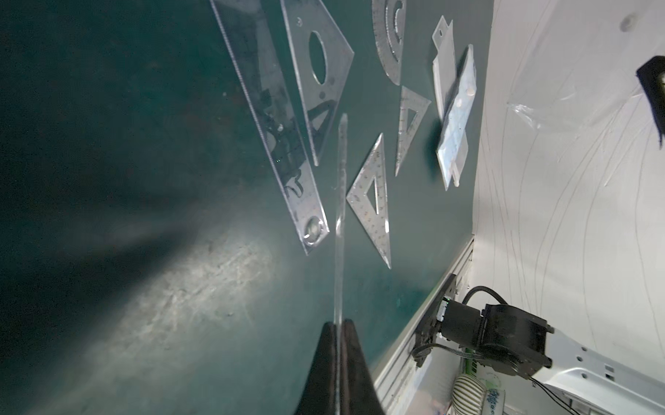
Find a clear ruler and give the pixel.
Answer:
(341, 199)

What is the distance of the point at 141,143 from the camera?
3.57 inches

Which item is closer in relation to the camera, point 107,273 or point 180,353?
point 107,273

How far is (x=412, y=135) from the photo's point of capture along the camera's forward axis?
0.273 metres

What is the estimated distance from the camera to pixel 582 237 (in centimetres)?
53.3

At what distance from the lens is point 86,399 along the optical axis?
9.1cm

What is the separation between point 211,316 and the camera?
4.83 inches

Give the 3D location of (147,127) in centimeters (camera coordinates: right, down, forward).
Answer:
(-6.8, -2.8, 9.1)

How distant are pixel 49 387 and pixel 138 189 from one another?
0.065 m

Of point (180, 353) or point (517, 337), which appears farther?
point (517, 337)

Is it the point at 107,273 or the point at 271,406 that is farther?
the point at 271,406

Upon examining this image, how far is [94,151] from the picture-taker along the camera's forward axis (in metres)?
0.081

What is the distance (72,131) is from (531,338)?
49.7cm

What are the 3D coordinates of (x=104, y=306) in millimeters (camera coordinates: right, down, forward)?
(-82, 33, 91)

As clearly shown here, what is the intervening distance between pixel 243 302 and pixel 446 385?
0.713m

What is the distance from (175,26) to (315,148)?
0.286 feet

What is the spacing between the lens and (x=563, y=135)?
0.513 meters

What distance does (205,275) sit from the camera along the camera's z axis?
117 millimetres
